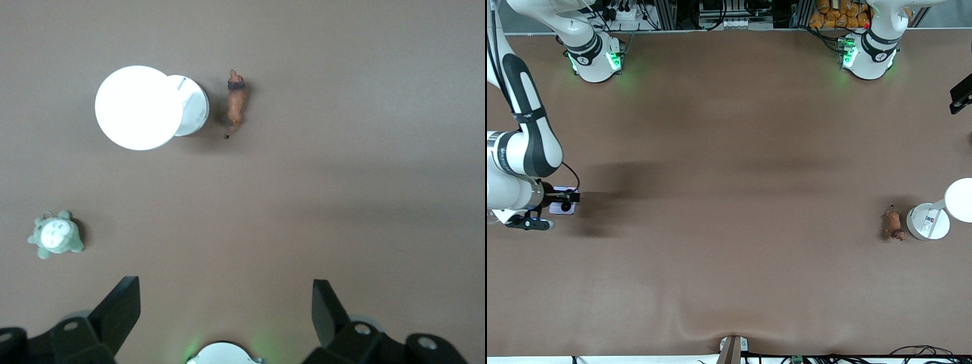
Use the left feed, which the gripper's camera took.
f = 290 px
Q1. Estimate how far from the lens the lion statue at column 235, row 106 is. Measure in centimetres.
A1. 55.9 cm

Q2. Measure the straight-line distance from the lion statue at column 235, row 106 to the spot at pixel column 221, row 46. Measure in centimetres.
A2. 13.8 cm

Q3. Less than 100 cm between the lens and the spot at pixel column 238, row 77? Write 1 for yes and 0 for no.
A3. 1

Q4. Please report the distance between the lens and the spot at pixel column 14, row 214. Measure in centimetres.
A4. 67.9 cm

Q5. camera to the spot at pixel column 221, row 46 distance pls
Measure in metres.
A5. 0.587 m

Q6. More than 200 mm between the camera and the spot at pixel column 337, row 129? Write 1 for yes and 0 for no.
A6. 1

